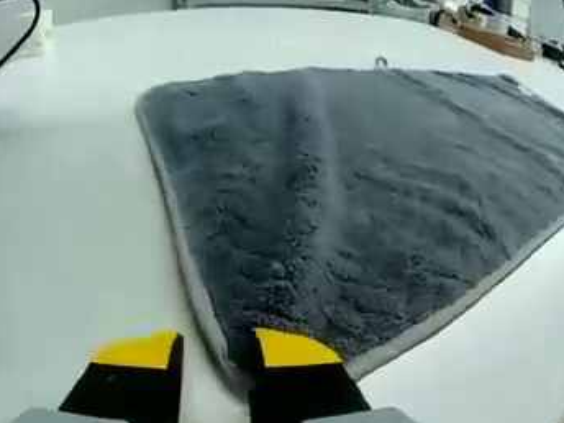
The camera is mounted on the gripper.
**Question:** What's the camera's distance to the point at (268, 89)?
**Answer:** Somewhere near 327 millimetres.

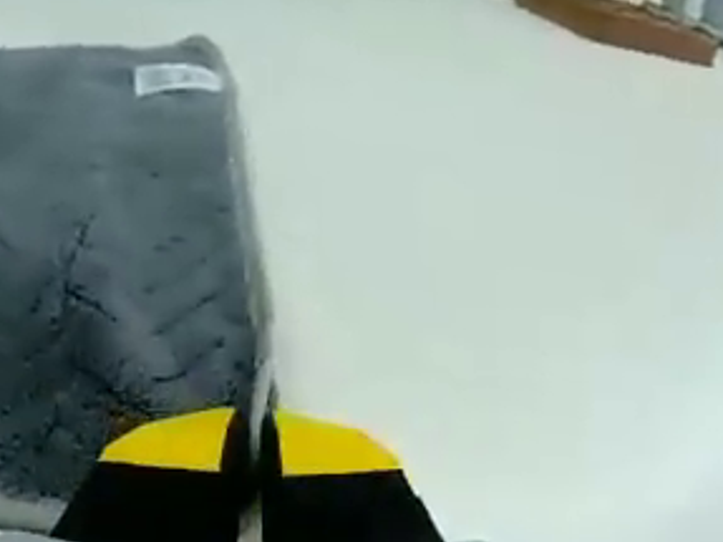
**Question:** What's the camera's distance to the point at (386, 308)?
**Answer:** Somewhere near 182 millimetres.

